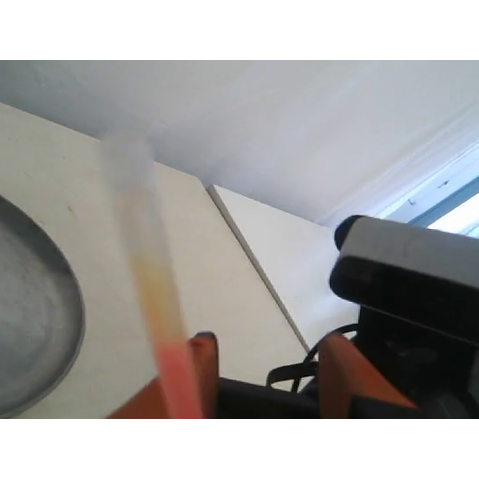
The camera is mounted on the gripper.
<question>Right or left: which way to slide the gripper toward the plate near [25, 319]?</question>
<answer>left</answer>
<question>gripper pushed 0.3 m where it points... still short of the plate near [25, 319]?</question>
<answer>No</answer>
